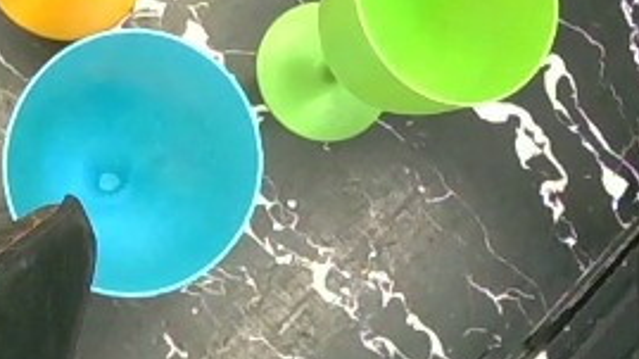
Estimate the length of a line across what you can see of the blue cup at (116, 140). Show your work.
Actual size ≈ 8.3 cm
Edge pixels: (42, 72), (231, 245)
Size in pixels = √((231 - 42)² + (245 - 72)²) = 256 px
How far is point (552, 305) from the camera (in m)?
0.524
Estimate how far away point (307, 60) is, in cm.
48.7
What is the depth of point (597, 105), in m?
0.552
